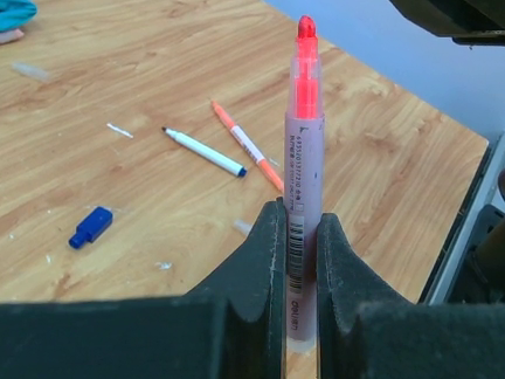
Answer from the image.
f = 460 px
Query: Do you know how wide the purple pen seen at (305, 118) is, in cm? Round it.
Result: Around 1 centimeter, I'd say.
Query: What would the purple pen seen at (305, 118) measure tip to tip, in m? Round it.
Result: It measures roughly 0.10 meters.
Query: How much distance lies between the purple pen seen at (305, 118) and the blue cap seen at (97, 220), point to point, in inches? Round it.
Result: Roughly 10 inches.
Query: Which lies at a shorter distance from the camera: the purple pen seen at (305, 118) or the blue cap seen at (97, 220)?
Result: That's the purple pen.
